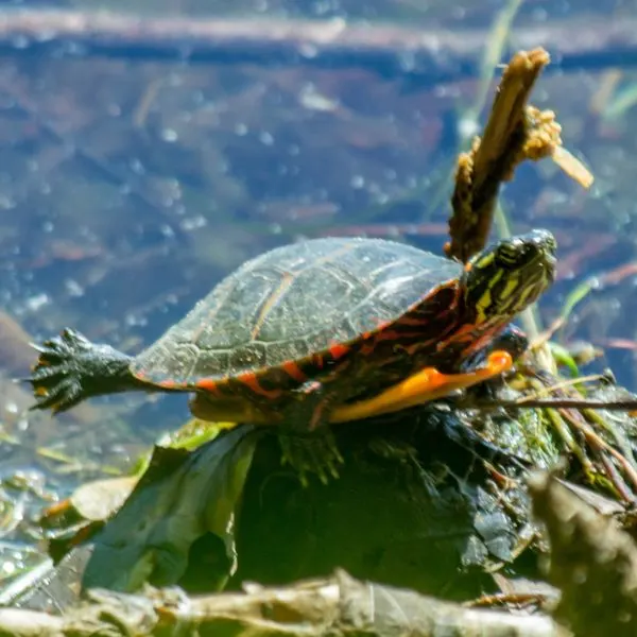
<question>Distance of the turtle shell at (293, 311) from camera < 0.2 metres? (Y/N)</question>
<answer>N</answer>
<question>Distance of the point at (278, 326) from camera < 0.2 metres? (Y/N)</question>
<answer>N</answer>
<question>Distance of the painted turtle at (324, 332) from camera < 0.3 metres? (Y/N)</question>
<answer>N</answer>
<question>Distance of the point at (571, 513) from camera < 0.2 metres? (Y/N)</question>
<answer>N</answer>
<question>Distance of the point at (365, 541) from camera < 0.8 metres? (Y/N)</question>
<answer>Y</answer>
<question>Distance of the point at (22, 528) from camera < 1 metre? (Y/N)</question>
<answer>Y</answer>
